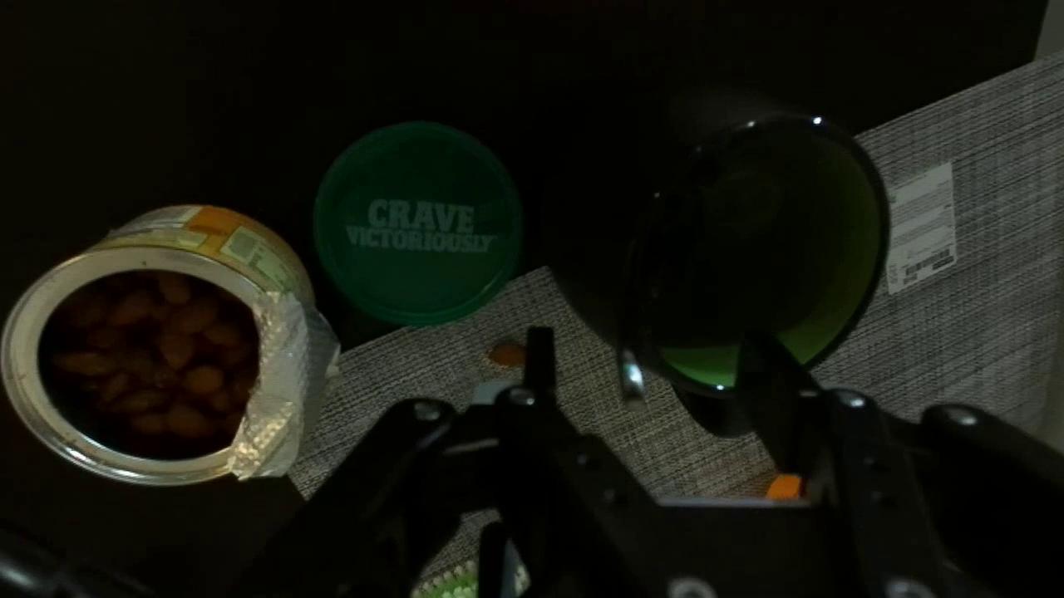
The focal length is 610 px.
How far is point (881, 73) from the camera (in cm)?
28.8
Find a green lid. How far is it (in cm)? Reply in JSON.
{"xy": [420, 224], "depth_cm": 25.4}
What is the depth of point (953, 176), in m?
0.317
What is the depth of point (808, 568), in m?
0.083
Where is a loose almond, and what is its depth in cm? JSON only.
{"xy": [507, 354], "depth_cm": 28.6}
